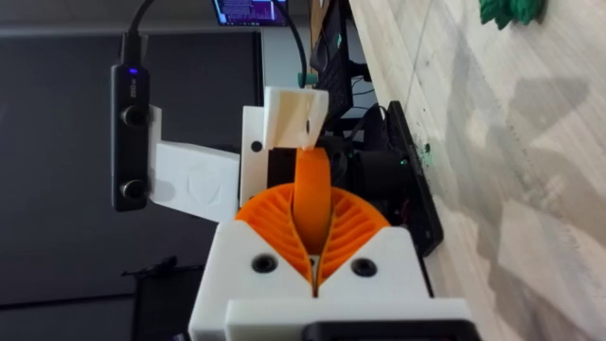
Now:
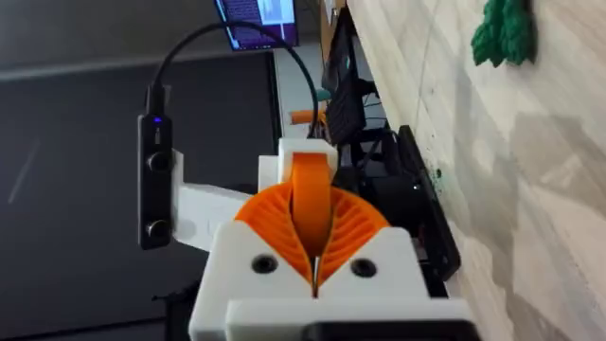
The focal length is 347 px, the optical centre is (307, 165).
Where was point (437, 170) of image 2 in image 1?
[426, 144]
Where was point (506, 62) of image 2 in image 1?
[511, 24]
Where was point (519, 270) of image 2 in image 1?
[505, 240]
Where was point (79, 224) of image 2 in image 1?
[46, 196]
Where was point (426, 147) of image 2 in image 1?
[416, 122]
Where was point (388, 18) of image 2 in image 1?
out of view
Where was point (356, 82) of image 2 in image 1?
[346, 64]
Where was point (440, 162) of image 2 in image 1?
[430, 136]
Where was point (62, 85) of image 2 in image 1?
[33, 48]
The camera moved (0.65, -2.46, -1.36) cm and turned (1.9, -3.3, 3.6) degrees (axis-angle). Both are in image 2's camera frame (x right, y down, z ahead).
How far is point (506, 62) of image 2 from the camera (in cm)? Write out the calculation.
In image 1: (511, 24)
Lens distortion: small
Corrected for the turn = (511, 24) rotated by (-1.9, 3.3, -3.6) degrees = (527, 19)
Shift in y = 19 − 62 = -43 px
Pixels from centre = 19 − 165 = -146 px
Depth = (focal length × move down − pixels from centre × move ahead) ÷ shift = (347 × (-2.46) − (-146) × (-1.36)) ÷ (-43) = (-853.62 − 198.56) ÷ (-43) = -1052.18 ÷ (-43) = 24.5 cm
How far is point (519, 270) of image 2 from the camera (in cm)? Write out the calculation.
In image 1: (505, 240)
Lens distortion: small
Corrected for the turn = (505, 240) rotated by (-1.9, 3.3, -3.6) degrees = (539, 241)
Shift in y = 241 − 270 = -29 px
Pixels from centre = 241 − 165 = 76 px
Depth = (focal length × move down − pixels from centre × move ahead) ÷ shift = (347 × (-2.46) − 76 × (-1.36)) ÷ (-29) = (-853.62 − (-103.36)) ÷ (-29) = -750.26 ÷ (-29) = 25.9 cm
